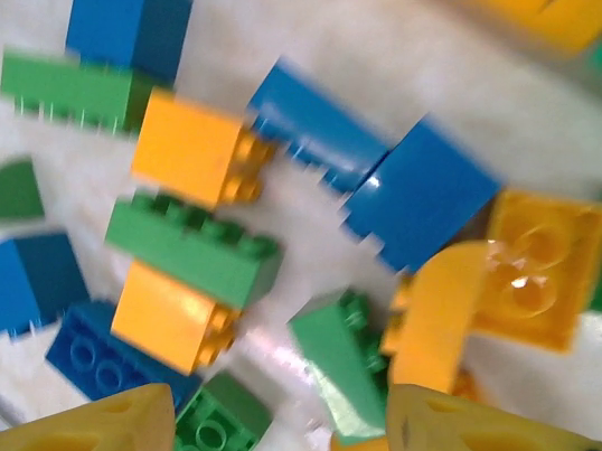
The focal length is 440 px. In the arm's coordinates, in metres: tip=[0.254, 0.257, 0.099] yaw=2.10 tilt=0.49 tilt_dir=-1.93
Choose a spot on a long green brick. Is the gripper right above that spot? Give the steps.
Long green brick: at (94, 95)
Going straight down, the gripper lands at: (334, 332)
Error right in the image ~ -0.093 m
Error up in the image ~ 0.086 m
Image right, in the arm's axes = (cos(yaw), sin(yaw)) = (cos(2.10), sin(2.10)) = (-0.505, 0.863)
Image up, in the arm's axes = (-sin(yaw), cos(yaw)) = (-0.863, -0.505)
Move = error right * image right + error up * image up = -0.093 * (-0.505, 0.863) + 0.086 * (-0.863, -0.505) = (-0.027, -0.124) m
Target = tip + move = (0.254, 0.257) + (-0.027, -0.124) = (0.227, 0.133) m
Distance to move = sqrt((-0.027)**2 + (-0.124)**2) = 0.127 m
Lined up (within 0.02 m)? 0.127 >= 0.02, so no
